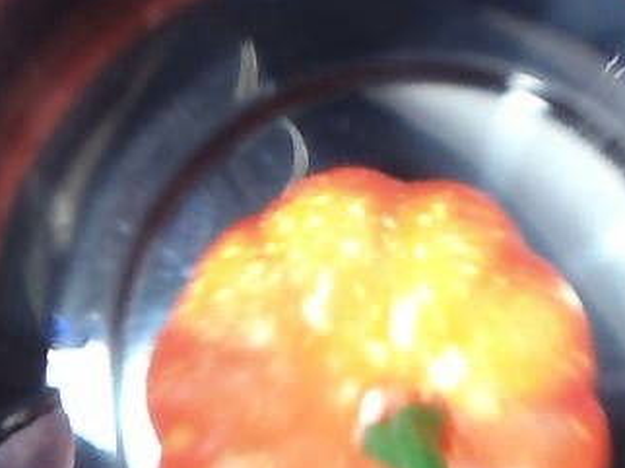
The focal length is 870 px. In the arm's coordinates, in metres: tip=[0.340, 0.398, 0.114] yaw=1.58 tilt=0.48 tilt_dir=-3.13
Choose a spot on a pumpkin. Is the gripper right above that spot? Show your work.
Pumpkin: pixel (375, 408)
Spot straight below the gripper: (379, 409)
Offset right in the image: about 0.000 m
Offset up in the image: about 0.001 m
Image right, in the arm's axes = (cos(yaw), sin(yaw)) = (cos(1.58), sin(1.58)) = (-0.009, 1.000)
Image up, in the arm's axes = (-sin(yaw), cos(yaw)) = (-1.000, -0.009)
Move = offset right * image right + offset up * image up = 0.000 * (-0.009, 1.000) + 0.001 * (-1.000, -0.009) = (-0.001, 0.000) m
Goal = tip + move = (0.340, 0.398) + (-0.001, 0.000) = (0.339, 0.398) m
Distance to move = sqrt((-0.001)^2 + 0.000^2) = 0.001 m
Lined up (within 0.02 m)? 0.001 < 0.02, so yes
